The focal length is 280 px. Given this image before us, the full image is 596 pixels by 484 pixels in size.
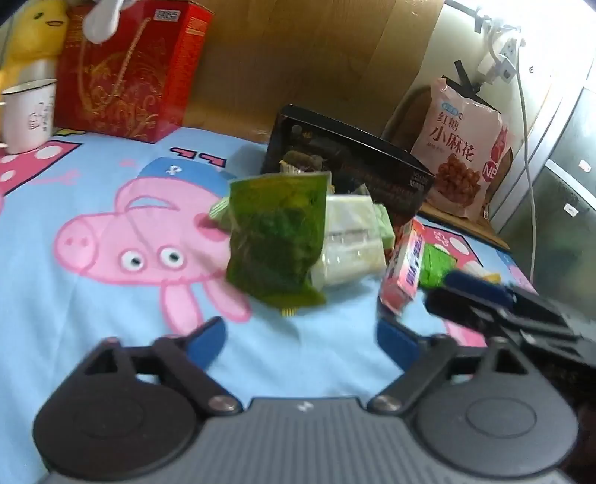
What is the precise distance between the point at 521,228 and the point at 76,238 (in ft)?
2.621

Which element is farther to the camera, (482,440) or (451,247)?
(451,247)

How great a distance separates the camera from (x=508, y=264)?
390mm

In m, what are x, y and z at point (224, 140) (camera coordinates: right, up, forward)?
(-0.121, 0.174, 0.381)

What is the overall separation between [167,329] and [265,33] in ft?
1.315

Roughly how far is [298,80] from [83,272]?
386 mm

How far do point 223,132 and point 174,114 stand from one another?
0.306 ft

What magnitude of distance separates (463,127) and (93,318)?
52.9cm

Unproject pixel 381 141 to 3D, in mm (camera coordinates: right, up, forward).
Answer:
(108, 160, 354)

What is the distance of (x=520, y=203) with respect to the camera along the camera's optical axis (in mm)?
527

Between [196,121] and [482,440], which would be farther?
[196,121]

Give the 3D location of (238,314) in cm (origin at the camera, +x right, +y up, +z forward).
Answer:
(-4.0, -3.6, 16.4)

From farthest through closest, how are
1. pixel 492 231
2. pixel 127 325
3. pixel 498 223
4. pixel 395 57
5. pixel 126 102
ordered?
pixel 498 223 → pixel 492 231 → pixel 395 57 → pixel 126 102 → pixel 127 325

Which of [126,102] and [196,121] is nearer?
[126,102]

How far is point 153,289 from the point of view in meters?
0.154

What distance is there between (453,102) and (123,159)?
0.494 m

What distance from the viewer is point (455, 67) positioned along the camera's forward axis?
1.207 ft

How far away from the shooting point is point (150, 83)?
24.8cm

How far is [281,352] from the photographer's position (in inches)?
6.05

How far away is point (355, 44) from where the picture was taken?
324 millimetres

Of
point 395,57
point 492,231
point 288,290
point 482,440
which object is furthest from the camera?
point 492,231

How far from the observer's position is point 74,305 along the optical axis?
0.398 ft

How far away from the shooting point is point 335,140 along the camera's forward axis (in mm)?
246
